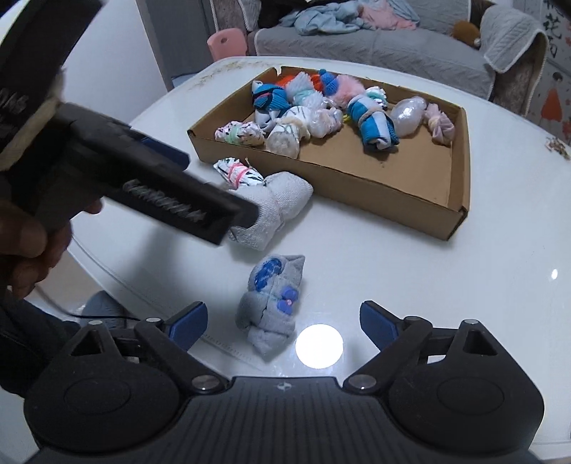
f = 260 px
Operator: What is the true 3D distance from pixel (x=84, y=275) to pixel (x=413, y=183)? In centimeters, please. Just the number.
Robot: 33.0
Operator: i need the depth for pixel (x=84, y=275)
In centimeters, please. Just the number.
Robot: 18.0
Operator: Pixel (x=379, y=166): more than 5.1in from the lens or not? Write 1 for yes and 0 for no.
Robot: 1
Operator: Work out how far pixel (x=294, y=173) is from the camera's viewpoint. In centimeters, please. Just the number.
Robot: 22.4
